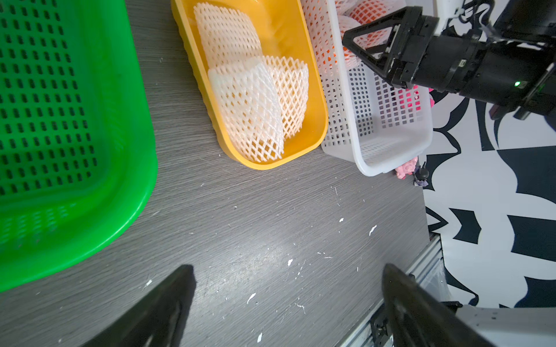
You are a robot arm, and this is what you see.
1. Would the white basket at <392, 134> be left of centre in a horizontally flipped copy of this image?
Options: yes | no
yes
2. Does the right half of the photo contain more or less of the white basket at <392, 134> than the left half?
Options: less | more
more
